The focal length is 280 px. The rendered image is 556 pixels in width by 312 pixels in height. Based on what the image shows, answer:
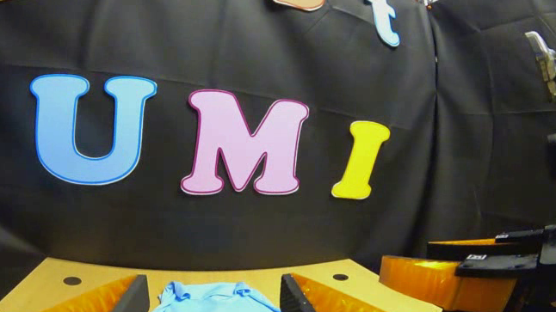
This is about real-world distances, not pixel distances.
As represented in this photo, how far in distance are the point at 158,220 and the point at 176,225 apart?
50 millimetres

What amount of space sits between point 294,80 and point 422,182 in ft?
2.194

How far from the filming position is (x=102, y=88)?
0.564 metres

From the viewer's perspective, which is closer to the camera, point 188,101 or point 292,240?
point 188,101

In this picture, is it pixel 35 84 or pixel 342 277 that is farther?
pixel 342 277

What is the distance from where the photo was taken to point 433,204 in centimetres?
94.1

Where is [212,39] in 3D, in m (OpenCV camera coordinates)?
(-0.164, -0.355, 0.670)

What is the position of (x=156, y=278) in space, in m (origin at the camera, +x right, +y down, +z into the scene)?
(-0.330, 0.404, 0.664)

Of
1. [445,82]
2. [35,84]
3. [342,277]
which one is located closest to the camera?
[35,84]

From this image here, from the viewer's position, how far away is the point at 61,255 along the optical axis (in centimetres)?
58.8

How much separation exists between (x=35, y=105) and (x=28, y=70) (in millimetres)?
116

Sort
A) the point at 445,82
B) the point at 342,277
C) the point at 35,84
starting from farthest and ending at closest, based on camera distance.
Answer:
the point at 445,82, the point at 342,277, the point at 35,84

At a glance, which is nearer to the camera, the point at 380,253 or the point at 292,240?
the point at 292,240

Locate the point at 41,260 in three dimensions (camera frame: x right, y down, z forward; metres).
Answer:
(-0.692, 0.375, 0.553)

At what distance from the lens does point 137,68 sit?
0.599 m

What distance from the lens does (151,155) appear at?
63.8cm

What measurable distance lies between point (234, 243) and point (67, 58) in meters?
0.752

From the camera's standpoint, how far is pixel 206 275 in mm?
750

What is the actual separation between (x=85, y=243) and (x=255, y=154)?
0.567m

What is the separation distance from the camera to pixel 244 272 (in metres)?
0.804

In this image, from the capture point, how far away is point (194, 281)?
700 mm

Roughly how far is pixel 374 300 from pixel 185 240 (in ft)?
1.909

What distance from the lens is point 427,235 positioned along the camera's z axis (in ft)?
3.058
